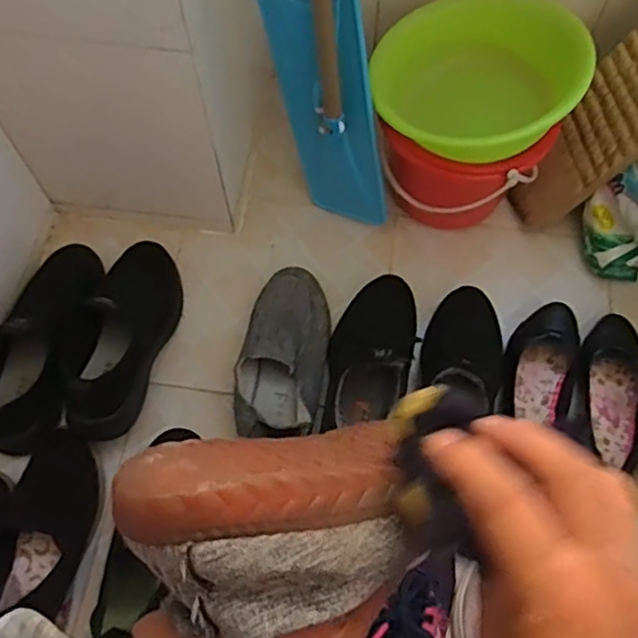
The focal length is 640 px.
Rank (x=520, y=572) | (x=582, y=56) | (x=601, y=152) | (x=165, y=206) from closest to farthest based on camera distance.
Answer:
1. (x=520, y=572)
2. (x=582, y=56)
3. (x=601, y=152)
4. (x=165, y=206)

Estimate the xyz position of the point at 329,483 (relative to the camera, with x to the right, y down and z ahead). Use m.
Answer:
(0.005, 0.074, 0.291)

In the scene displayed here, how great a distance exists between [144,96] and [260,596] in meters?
0.654

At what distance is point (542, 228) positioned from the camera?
883mm

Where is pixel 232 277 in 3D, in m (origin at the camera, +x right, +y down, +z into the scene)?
(-0.118, -0.057, 0.875)

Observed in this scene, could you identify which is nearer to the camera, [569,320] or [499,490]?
[499,490]

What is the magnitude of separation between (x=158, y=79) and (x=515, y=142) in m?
0.421

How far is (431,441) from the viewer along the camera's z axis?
0.287 m

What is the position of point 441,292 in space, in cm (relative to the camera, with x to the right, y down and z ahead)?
(16.6, -3.5, 86.3)

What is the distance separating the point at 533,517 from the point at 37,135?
735 mm

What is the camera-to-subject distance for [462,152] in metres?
0.723

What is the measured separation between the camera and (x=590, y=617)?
24.0 centimetres

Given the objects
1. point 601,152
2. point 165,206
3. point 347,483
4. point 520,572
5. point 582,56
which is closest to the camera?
point 520,572

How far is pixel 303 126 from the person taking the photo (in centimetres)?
78.8

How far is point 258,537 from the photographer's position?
27.0 centimetres

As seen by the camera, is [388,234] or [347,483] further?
[388,234]

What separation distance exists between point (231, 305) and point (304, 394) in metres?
0.164

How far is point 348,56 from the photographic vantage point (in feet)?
2.207

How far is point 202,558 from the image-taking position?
262mm

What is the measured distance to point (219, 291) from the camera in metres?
0.867

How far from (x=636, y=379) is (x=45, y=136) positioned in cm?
79.3

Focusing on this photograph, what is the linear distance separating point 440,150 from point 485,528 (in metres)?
0.551
